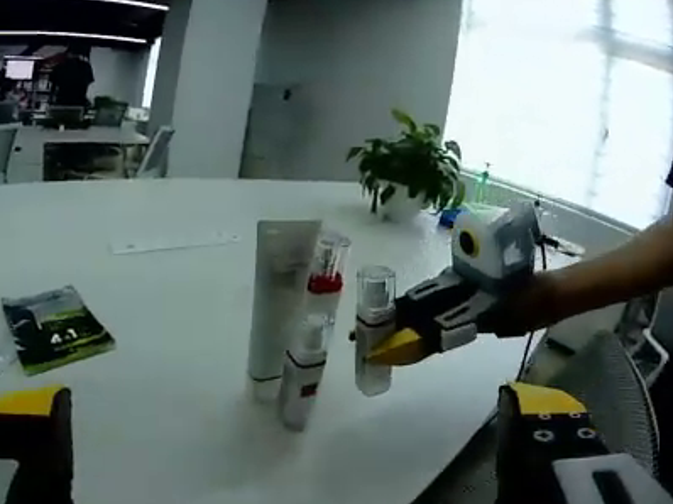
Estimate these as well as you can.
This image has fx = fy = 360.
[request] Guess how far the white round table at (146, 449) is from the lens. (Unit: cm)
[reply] 23.8 cm
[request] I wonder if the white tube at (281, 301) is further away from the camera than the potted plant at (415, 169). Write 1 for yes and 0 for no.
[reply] 0
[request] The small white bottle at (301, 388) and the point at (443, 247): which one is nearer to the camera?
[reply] The small white bottle at (301, 388)
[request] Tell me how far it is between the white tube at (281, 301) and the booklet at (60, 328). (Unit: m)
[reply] 0.284 m
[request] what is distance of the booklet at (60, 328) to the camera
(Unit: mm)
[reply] 325 mm
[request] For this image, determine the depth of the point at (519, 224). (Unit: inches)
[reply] 11.4 in
